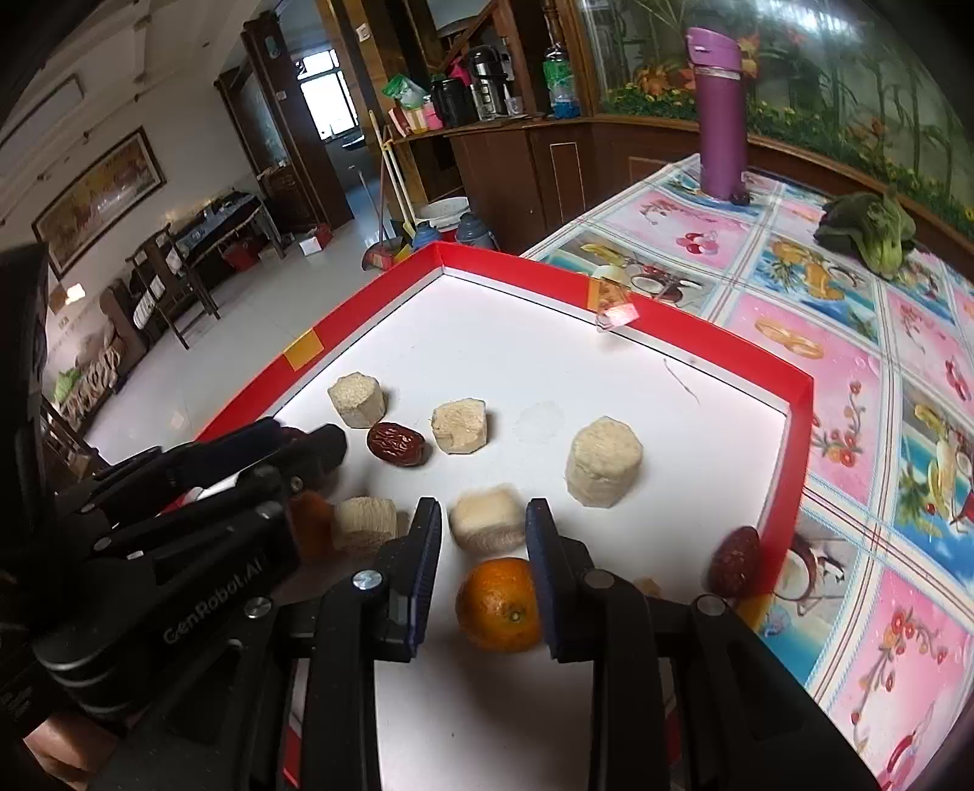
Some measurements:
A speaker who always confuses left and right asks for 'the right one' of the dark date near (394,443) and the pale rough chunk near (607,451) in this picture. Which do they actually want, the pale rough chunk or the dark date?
The dark date.

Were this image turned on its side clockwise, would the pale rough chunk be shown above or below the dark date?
Below.

